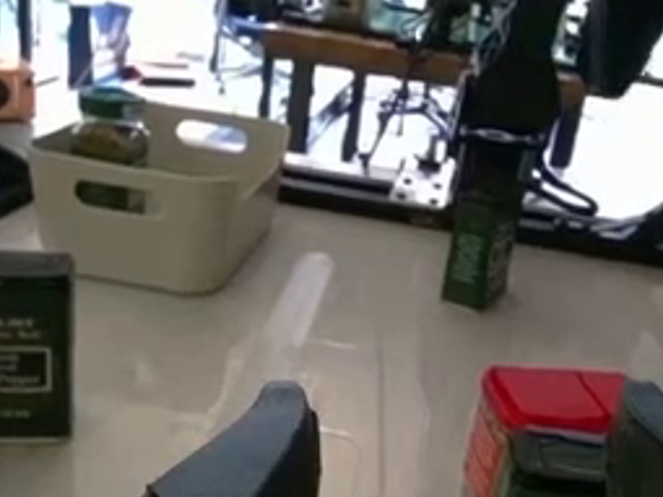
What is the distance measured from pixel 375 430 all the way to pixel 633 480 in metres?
0.412

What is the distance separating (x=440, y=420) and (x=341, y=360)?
9.1 centimetres

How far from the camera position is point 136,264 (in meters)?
0.647

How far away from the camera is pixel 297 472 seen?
0.283ft

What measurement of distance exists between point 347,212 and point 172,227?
29.1 centimetres

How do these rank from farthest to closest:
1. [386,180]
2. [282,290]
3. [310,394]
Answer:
[386,180] → [282,290] → [310,394]

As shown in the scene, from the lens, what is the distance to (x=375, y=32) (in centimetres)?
229.5

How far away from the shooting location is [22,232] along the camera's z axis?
715 mm

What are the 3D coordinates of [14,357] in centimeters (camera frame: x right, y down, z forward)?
(-15.2, 5.3, 41.3)

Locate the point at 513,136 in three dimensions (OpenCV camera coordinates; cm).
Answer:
(14.3, -8.7, 65.3)

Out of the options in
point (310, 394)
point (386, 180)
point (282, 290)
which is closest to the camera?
point (310, 394)

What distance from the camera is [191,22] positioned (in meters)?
3.567

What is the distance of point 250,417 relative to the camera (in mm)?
95

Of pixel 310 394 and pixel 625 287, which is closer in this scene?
pixel 310 394

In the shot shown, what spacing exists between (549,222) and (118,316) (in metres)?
0.465

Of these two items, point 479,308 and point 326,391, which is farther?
point 479,308

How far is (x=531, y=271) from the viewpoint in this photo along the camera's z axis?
2.582ft

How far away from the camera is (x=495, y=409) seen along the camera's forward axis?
12.71 inches

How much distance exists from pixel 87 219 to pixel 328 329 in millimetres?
199

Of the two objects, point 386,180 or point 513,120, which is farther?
point 386,180

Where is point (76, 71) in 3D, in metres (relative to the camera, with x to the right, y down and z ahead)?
(-1.074, -0.746, 3.669)

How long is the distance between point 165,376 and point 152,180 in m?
0.157

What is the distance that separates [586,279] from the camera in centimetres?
78.7
